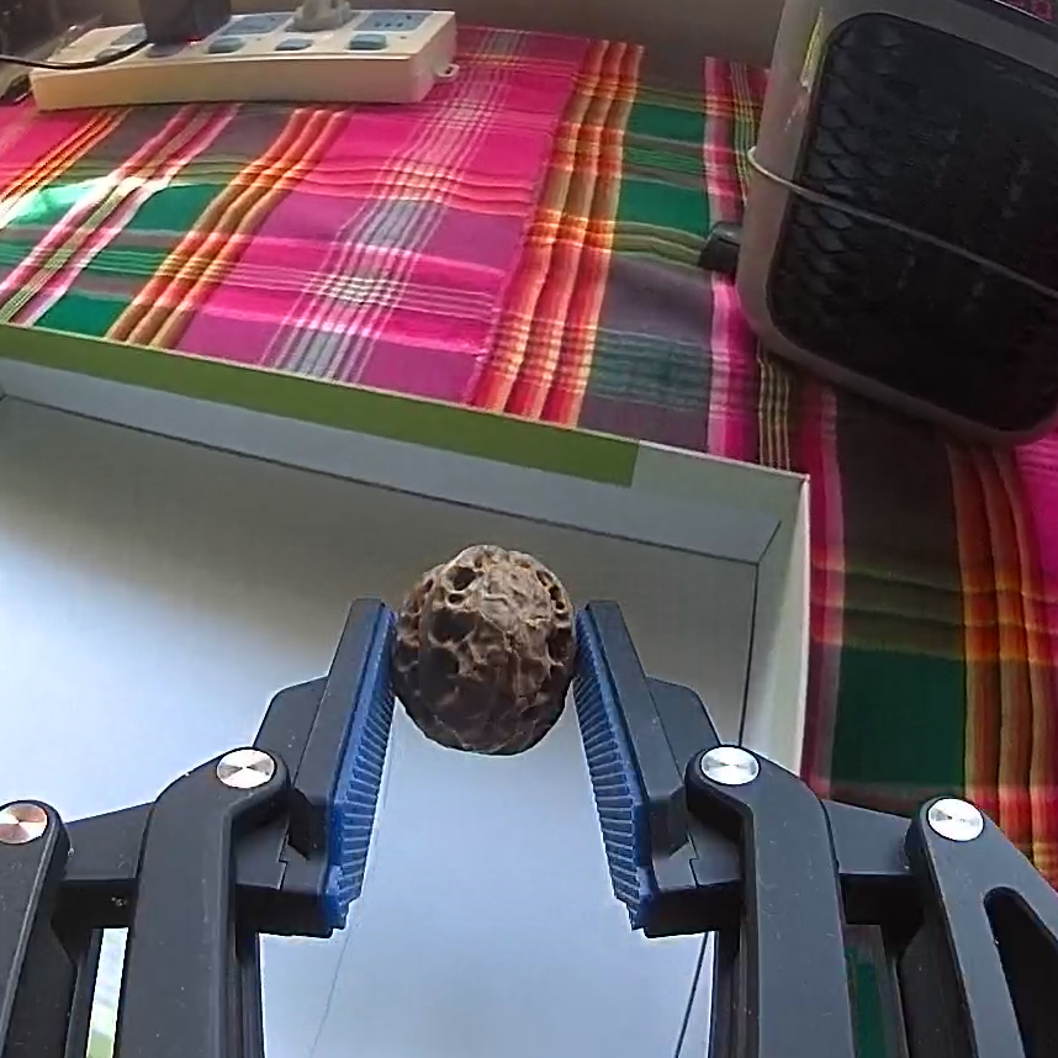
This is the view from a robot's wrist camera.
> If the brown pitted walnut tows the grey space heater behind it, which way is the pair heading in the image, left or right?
Left
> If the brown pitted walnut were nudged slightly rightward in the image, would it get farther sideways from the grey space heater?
No
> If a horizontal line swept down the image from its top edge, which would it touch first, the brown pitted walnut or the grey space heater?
The grey space heater
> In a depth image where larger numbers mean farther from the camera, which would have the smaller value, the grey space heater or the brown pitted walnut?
The brown pitted walnut
